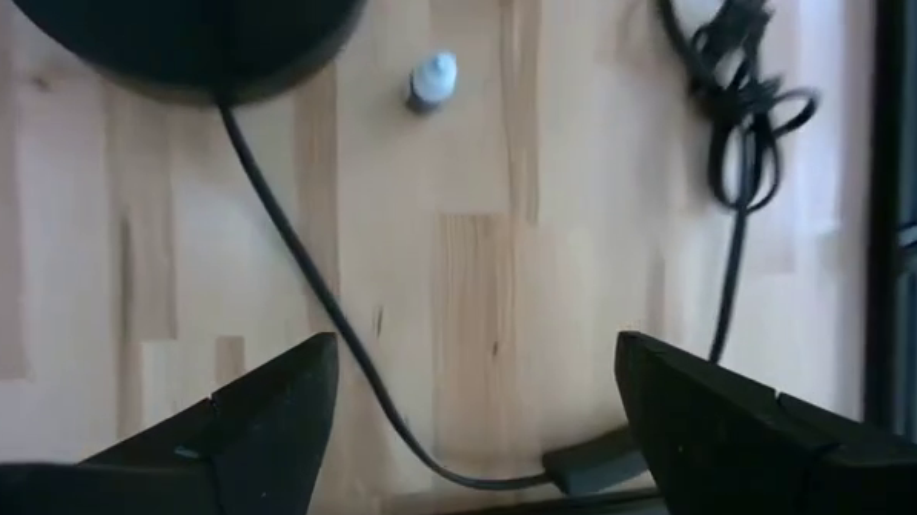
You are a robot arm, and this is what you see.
Input: In this picture, the small bottle at (x=432, y=85) is left of the gripper or right?
(1) right
(2) left
Output: (2)
Input: find the forward offset of the small bottle at (x=432, y=85) from the fingertips along the gripper's axis
(1) 2.7 in
(2) 0.8 in
(3) 1.5 in
(4) 4.9 in
Output: (4)
Input: Determine the vertical component, in the gripper camera image, of the small bottle at (x=432, y=85)'s offset from the gripper's pointing line.
(1) down 2.2 in
(2) up 2.2 in
Output: (2)
